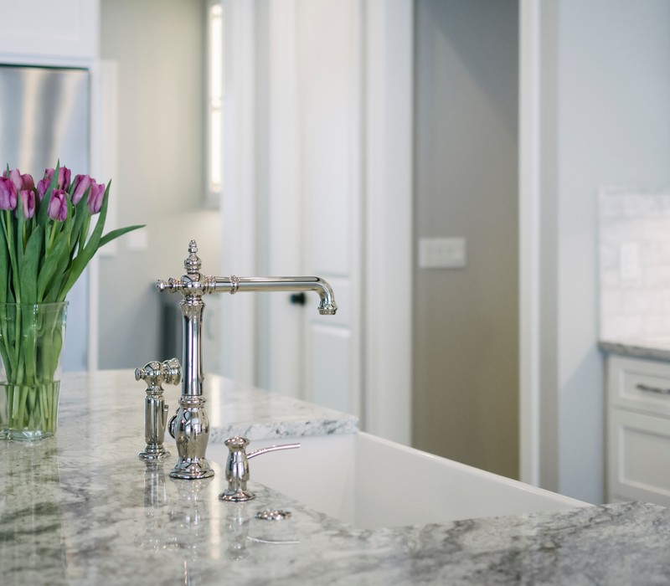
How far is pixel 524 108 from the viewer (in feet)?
9.59

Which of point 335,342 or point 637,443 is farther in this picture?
point 335,342

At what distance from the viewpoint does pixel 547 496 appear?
4.05 feet

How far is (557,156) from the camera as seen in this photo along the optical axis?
2.84 meters

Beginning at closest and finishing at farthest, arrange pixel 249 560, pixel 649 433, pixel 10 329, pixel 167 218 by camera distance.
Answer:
1. pixel 249 560
2. pixel 10 329
3. pixel 649 433
4. pixel 167 218

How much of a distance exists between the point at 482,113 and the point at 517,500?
278 centimetres

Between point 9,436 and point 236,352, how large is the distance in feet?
9.01

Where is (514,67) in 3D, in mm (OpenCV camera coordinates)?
(762, -958, 3889)

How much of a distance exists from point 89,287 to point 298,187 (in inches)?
49.1

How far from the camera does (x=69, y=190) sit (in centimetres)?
143

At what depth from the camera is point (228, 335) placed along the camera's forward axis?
4203 millimetres

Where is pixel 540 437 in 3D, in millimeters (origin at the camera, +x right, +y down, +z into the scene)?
(657, 462, 2928)

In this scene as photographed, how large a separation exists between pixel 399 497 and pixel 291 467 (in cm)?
22

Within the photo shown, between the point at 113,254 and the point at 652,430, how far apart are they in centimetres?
338

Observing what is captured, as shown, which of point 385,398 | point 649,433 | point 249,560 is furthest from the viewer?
point 385,398

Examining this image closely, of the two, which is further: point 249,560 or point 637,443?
point 637,443

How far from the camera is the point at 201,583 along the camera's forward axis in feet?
2.57

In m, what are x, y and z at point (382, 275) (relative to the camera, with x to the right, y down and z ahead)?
(0.18, -0.07, 3.53)

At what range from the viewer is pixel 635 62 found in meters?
2.99

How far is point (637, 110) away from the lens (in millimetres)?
2994

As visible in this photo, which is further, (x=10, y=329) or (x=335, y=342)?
(x=335, y=342)

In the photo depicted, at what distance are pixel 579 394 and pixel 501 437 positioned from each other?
1.04m

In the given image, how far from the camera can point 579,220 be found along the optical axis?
288 centimetres
